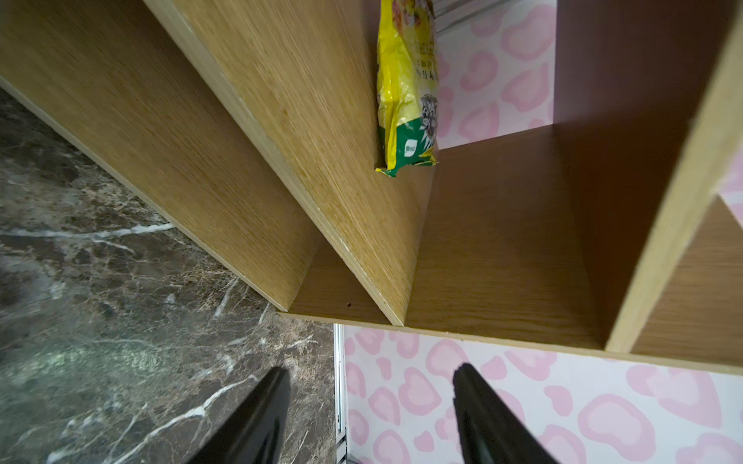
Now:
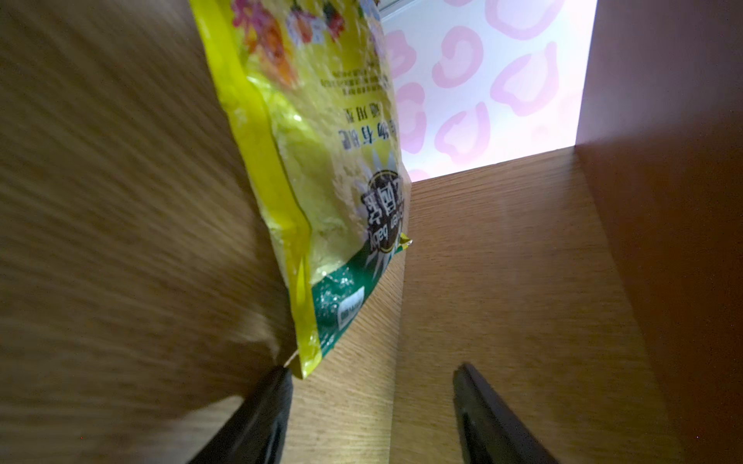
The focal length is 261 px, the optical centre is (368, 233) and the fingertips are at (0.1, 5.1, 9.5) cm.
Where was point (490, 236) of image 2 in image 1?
[489, 174]
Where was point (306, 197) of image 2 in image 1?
[402, 82]
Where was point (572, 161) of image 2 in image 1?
[551, 132]
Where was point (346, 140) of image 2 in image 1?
[415, 69]
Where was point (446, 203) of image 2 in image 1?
[463, 159]
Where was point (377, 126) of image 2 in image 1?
[429, 72]
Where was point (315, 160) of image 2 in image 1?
[408, 66]
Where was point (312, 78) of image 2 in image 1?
[407, 40]
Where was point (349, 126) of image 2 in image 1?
[418, 67]
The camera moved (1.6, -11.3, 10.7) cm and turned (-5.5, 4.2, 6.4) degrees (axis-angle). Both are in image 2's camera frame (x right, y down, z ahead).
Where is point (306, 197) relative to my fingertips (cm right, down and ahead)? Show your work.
Match in image 1: (402, 82)
Lens distortion: small, but non-square pixels can throw off triangulation
Depth by eye ≈ 7.7 cm
Right of the camera = (x − centre x) × depth ÷ focal length = (306 − 368) × 7.7 ÷ 261 = -1.8 cm
Down from the camera = (y − centre y) × depth ÷ focal length = (197 − 233) × 7.7 ÷ 261 = -1.1 cm
From the fingertips = (right, down, depth) − fingertips = (-1.8, -1.1, 7.7) − (0.1, 5.1, 9.5) = (-1.9, -6.2, -1.8) cm
If I closed now, would that point be between the fingertips? no
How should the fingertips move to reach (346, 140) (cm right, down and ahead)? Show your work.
Match in image 1: (415, 69)
Lens distortion: small, but non-square pixels can throw off triangulation
Depth by eye ≈ 8.8 cm
Right of the camera ≈ -0.8 cm
Down from the camera ≈ -2.9 cm
From the fingertips = (right, down, depth) − fingertips = (-0.8, -2.9, 8.8) − (0.1, 5.1, 9.5) = (-0.9, -8.0, -0.7) cm
If I closed now, would that point be between the fingertips? no
